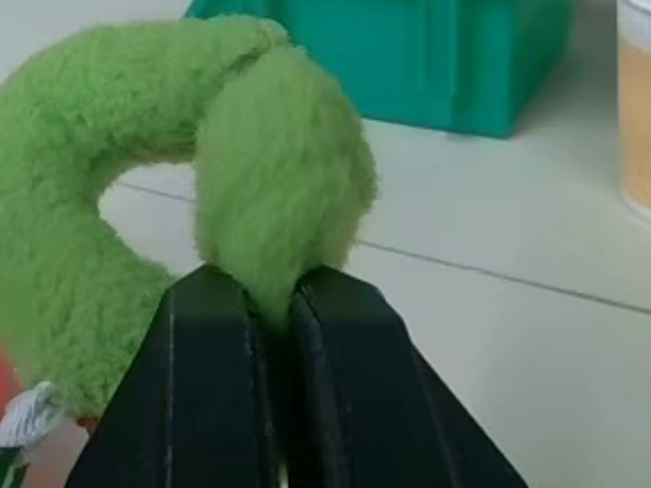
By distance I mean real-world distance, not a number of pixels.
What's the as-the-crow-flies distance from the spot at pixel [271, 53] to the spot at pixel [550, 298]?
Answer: Best guess: 23.2 centimeters.
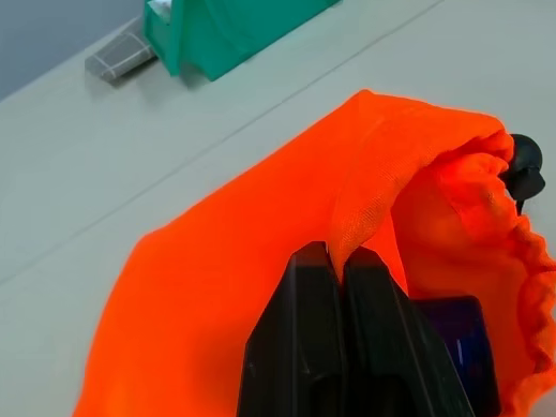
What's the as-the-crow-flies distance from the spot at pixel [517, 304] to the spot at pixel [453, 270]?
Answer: Best guess: 1.8 centimeters.
